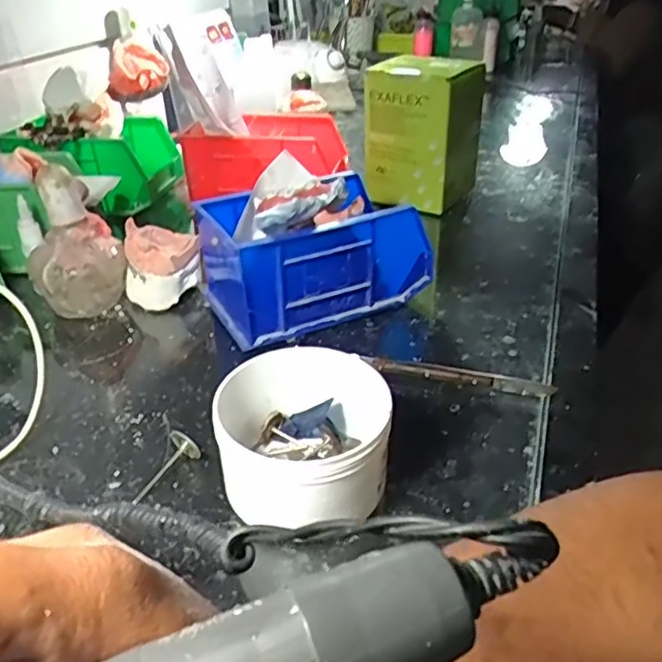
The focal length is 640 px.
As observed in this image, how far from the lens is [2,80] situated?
746 millimetres

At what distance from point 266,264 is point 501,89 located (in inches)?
42.36

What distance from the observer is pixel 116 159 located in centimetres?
69.2

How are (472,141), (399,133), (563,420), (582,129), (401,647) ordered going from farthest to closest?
1. (582,129)
2. (472,141)
3. (399,133)
4. (563,420)
5. (401,647)

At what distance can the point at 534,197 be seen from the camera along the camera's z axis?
75.2cm

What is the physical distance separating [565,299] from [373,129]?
29.7cm

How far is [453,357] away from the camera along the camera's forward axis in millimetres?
480

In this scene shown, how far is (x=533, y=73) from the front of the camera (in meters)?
2.043

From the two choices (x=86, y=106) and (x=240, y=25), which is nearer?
(x=86, y=106)

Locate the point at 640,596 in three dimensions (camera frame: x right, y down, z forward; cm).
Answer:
(11.1, 9.6, 23.2)

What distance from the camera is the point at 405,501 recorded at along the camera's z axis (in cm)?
36.1

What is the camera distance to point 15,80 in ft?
2.454

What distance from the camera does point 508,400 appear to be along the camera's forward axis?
0.432 metres

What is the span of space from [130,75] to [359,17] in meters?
0.788

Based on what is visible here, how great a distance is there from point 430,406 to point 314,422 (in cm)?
8.8

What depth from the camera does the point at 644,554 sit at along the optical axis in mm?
243

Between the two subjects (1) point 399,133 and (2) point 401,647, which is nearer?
(2) point 401,647

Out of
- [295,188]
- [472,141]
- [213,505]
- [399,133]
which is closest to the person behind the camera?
[213,505]

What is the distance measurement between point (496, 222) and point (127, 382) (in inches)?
16.98

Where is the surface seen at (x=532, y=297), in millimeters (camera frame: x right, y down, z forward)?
(169, -28, 542)

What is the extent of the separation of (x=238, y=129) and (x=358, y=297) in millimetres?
355

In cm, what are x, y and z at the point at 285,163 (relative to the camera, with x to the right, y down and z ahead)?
(-3.8, -14.1, 54.0)

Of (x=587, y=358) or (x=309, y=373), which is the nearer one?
(x=309, y=373)
